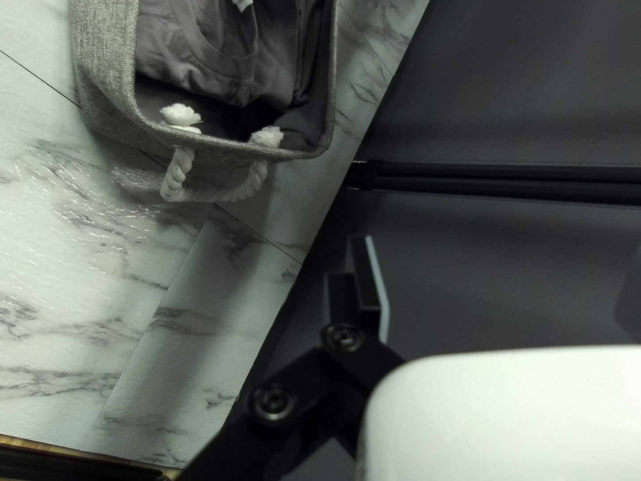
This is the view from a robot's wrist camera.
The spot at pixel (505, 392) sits 3 inches from the camera.
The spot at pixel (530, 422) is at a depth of 3 inches.
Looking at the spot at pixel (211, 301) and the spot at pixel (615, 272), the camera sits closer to the spot at pixel (615, 272).
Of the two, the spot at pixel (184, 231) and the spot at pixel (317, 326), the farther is the spot at pixel (317, 326).
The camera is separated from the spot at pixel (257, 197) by 21 inches.
